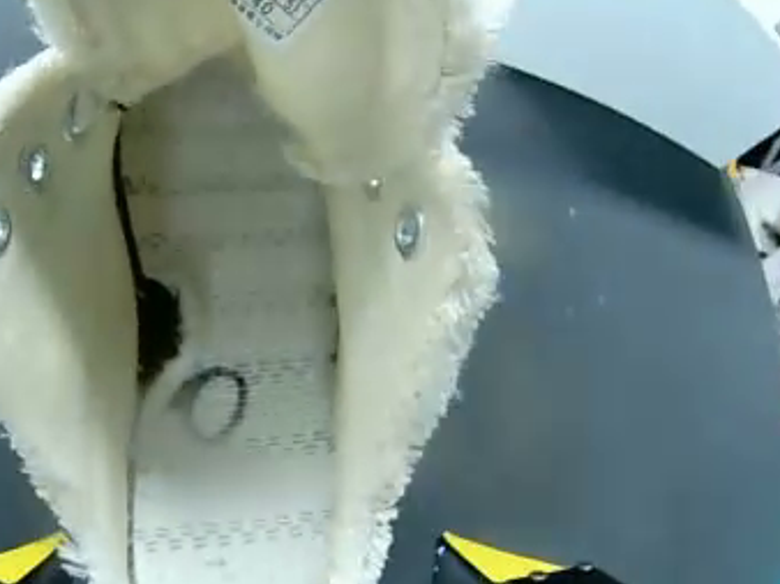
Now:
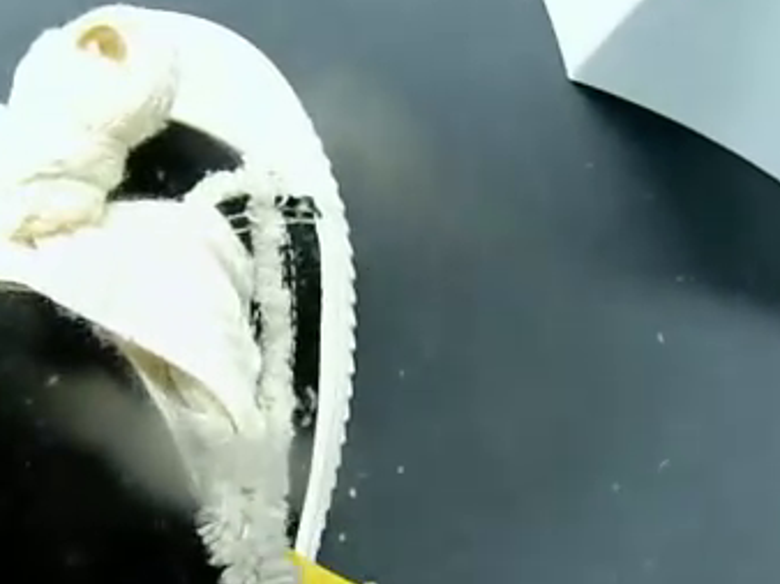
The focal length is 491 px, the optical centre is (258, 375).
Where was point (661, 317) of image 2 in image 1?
[566, 200]
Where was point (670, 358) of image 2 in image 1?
[581, 228]
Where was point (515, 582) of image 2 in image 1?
[513, 381]
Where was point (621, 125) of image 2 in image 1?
[514, 86]
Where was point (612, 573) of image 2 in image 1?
[588, 384]
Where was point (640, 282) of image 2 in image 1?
[545, 177]
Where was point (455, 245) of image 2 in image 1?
hidden
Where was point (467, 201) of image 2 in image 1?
hidden
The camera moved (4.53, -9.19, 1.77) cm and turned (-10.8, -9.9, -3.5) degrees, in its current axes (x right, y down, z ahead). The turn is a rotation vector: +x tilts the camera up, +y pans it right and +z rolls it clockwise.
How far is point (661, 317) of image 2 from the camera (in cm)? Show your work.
In image 1: (566, 200)
Lens distortion: too large to triangulate
Estimated depth ≈ 13.7 cm
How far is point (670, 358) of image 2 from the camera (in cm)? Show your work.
In image 1: (581, 228)
Lens distortion: too large to triangulate
Estimated depth ≈ 13.6 cm
